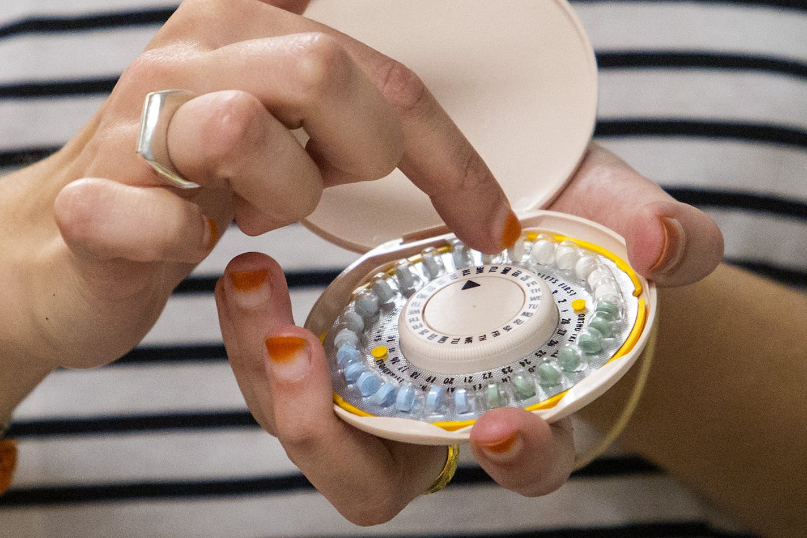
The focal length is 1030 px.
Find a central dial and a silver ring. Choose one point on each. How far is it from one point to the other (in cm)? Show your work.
Central dial: pixel (477, 319), depth ≈ 25.2 cm
Silver ring: pixel (159, 133), depth ≈ 21.1 cm
Offset in the image plane ≈ 7.9 cm
Depth offset = 25.2 - 21.1 = 4.1 cm
Total distance = √(offset in the image plane² + depth offset²) = √(7.9² + 4.1²) = 8.9 cm
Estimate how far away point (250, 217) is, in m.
0.245
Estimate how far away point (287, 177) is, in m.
0.220
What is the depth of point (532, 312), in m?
0.245
